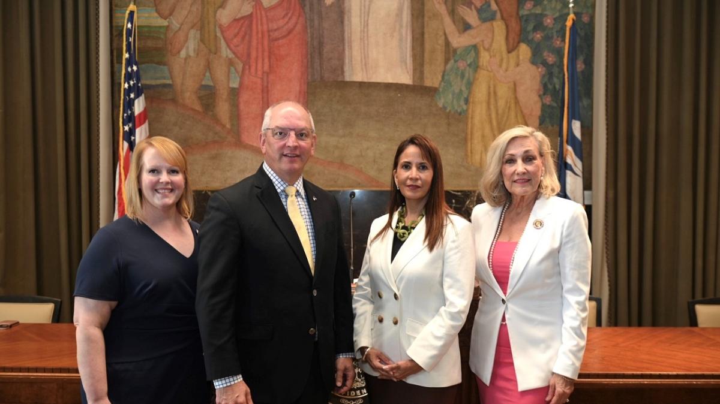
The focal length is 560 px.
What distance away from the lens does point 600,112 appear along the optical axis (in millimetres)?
5973

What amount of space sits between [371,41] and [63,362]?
438cm

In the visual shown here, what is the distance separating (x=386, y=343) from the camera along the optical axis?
2352 millimetres

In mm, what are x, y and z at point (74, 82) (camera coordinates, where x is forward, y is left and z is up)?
(5734, 2938, 1233)

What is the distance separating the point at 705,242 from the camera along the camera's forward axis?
19.5ft

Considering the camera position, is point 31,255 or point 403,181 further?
point 31,255

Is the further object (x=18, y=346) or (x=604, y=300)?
(x=604, y=300)

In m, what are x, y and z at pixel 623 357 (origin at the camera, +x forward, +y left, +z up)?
(2.89, -1.37, -0.81)

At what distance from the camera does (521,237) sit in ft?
7.73

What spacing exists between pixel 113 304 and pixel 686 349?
290cm

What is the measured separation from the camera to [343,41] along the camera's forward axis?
597cm

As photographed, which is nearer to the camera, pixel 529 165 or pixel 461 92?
pixel 529 165

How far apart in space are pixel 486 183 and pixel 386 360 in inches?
35.7

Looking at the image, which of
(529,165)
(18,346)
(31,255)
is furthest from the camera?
(31,255)

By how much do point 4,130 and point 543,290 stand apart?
5.56 metres

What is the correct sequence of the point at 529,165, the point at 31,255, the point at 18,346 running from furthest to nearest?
the point at 31,255
the point at 18,346
the point at 529,165

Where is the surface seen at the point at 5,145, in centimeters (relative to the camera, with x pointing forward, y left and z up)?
(560, 357, 57)

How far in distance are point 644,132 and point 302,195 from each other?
5.00 m

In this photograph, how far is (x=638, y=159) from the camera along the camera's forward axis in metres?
5.91

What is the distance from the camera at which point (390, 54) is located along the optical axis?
6012 millimetres

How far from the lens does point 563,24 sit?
601cm

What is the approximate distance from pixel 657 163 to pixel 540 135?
4257mm

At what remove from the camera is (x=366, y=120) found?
6059 mm
